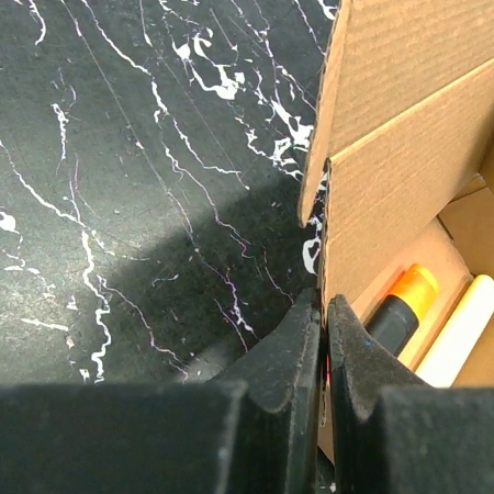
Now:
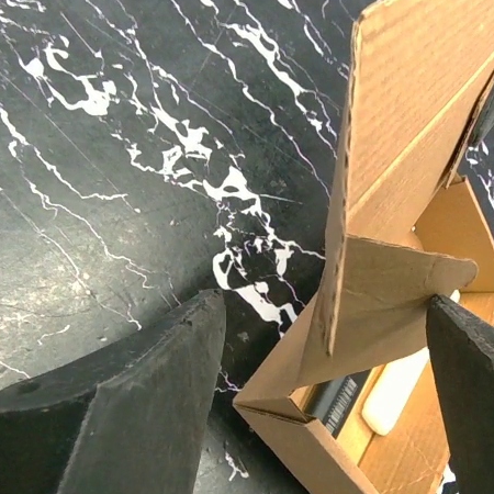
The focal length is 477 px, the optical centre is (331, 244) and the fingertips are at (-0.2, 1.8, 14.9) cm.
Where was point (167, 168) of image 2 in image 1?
[276, 155]
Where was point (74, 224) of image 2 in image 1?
[194, 189]
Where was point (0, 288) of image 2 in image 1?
[130, 231]
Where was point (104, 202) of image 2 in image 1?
[221, 175]
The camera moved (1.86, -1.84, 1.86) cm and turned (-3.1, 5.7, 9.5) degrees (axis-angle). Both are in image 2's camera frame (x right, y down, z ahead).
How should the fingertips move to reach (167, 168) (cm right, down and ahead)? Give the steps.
Same point in image 1: (276, 155)
Lens distortion: small
With the camera's turn undone = (276, 155) rotated by (3.1, -5.7, -9.5) degrees = (210, 141)
Disparity in x = 210 - 167 = 43 px
Pixels from centre = 210 - 331 = -121 px
Depth = (focal length · move right - pixels from centre · move ahead) / disparity = (477 · 1.86 - (-121) · 1.86) / 43 = (887.22 - (-225.06)) / 43 = 1112.28 / 43 = 25.9 cm
Right of the camera = (x - centre x) · depth / focal length = (167 - 331) · 25.9 / 477 = -8.9 cm
Down from the camera = (y - centre y) · depth / focal length = (168 - 244) · 25.9 / 477 = -4.1 cm
From the fingertips = (right, down, depth) - fingertips = (-8.9, -4.1, 25.9) - (-0.2, 1.8, 14.9) = (-8.7, -5.9, 11.0) cm
Between the fingers? no
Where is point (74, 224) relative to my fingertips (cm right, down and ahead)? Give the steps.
Same point in image 1: (194, 189)
Lens distortion: small
With the camera's turn undone = (194, 189) rotated by (3.1, -5.7, -9.5) degrees = (130, 189)
Disparity in x = 130 - 74 = 56 px
Pixels from centre = 130 - 331 = -201 px
Depth = (focal length · move right - pixels from centre · move ahead) / disparity = (477 · 1.86 - (-201) · 1.86) / 56 = (887.22 - (-373.86)) / 56 = 1261.08 / 56 = 22.5 cm
Right of the camera ≈ -12.3 cm
Down from the camera ≈ -1.0 cm
From the fingertips = (right, down, depth) - fingertips = (-12.3, -1.0, 22.5) - (-0.2, 1.8, 14.9) = (-12.1, -2.8, 7.6) cm
Between the fingers? no
